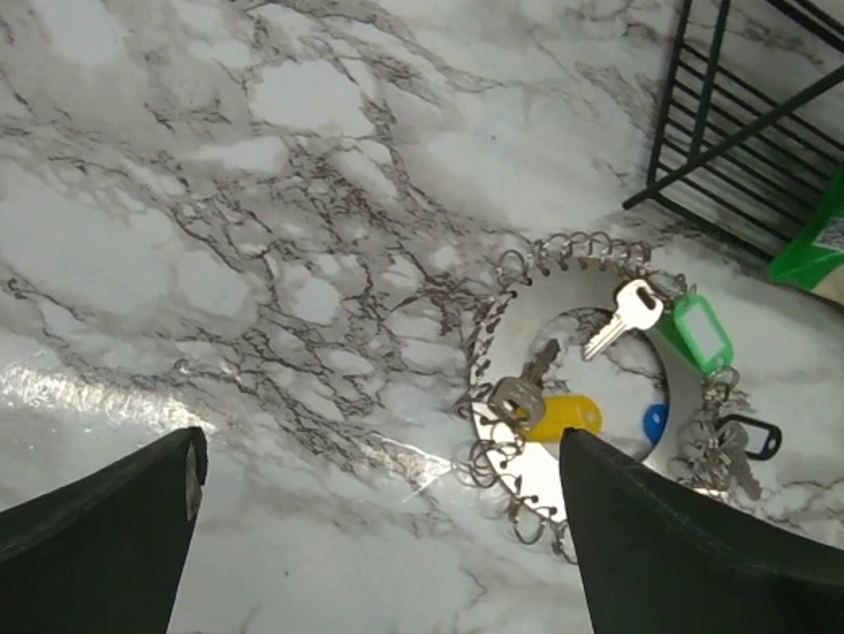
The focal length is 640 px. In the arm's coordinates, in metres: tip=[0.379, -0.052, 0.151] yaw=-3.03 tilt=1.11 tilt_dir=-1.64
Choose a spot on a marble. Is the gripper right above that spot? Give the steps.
Marble: pixel (217, 199)
Where the gripper would land: (288, 468)
Offset right in the picture ≈ -0.036 m
Offset up in the picture ≈ 0.116 m
Picture right, in the arm's axes = (cos(yaw), sin(yaw)) = (cos(-3.03), sin(-3.03)) = (-0.994, -0.111)
Picture up, in the arm's axes = (-sin(yaw), cos(yaw)) = (0.111, -0.994)
Move = offset right × picture right + offset up × picture up = -0.036 × (-0.994, -0.111) + 0.116 × (0.111, -0.994) = (0.049, -0.111) m
Target = tip + move = (0.379, -0.052) + (0.049, -0.111) = (0.428, -0.163) m
Length of the move = √(0.049² + (-0.111)²) = 0.121 m
Lined up (within 0.02 m)? 0.121 ≥ 0.02, so no
